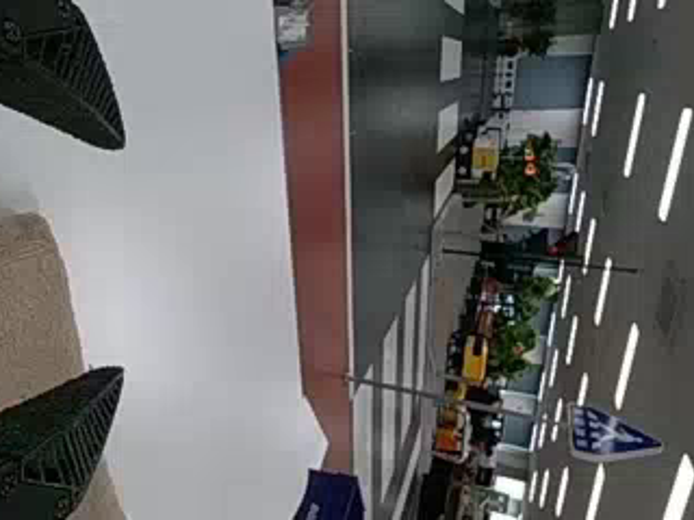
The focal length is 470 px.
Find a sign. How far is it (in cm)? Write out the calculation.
Pixel: (608, 440)
Endpoints: (571, 434), (647, 434)
Span in pixels = 647 - 571 = 76 px
True span: about 47.2 cm
Distance from the camera = focal length * true span / span in pixels = 470 * 47.2 / 76 = 291.9 cm
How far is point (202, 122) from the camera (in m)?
0.40
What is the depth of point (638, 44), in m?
7.41
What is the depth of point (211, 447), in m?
0.47
